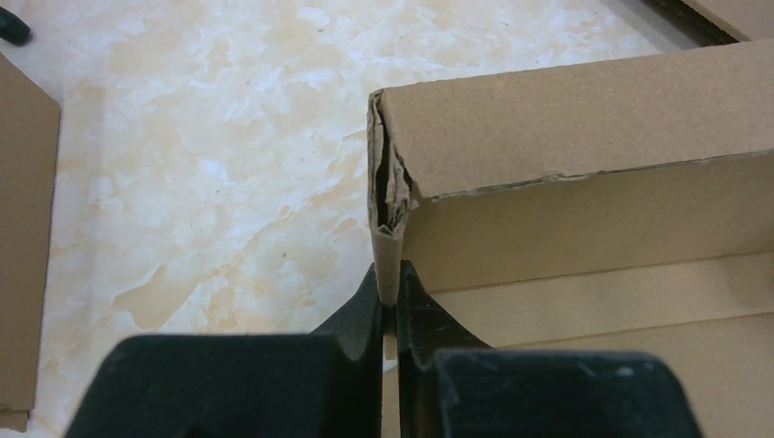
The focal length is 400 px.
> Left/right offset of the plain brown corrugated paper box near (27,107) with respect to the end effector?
8.1 in to the left.
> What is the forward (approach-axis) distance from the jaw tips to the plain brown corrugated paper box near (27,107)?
4.3 in.
